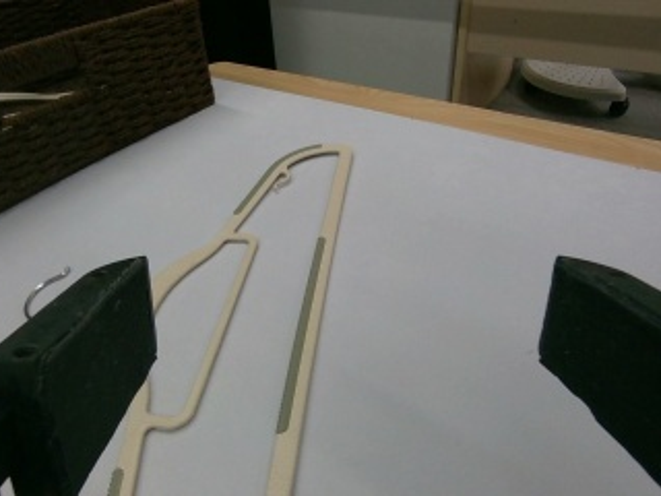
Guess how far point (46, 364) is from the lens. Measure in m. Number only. 0.059
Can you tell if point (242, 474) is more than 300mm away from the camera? No
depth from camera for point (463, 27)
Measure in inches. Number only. 55.2
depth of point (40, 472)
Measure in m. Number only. 0.061
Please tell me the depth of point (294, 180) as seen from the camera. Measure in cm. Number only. 39.3
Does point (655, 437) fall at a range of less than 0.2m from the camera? Yes
